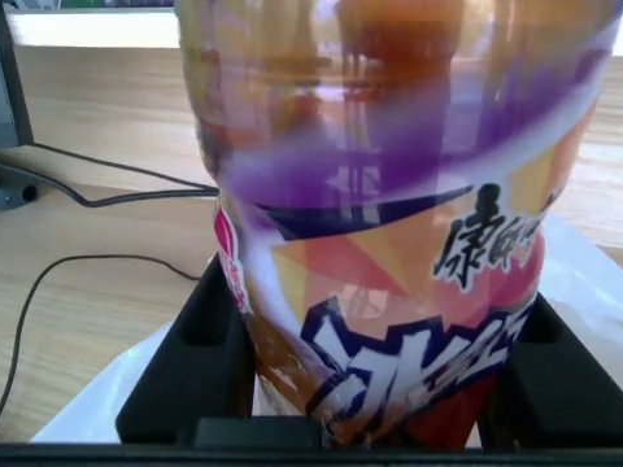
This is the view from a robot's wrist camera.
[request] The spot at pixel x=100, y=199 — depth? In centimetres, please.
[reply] 38.2 centimetres
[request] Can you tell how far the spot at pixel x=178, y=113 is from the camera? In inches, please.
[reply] 13.7 inches
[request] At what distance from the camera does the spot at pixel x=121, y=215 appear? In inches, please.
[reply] 14.3 inches
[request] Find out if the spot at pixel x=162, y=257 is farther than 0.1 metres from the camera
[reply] yes
